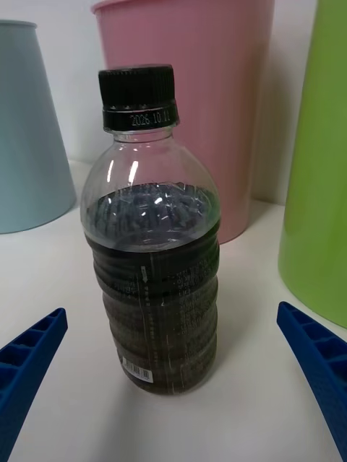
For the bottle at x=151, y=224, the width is 0.06 m.
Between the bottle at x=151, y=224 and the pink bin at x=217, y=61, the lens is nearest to the bottle.
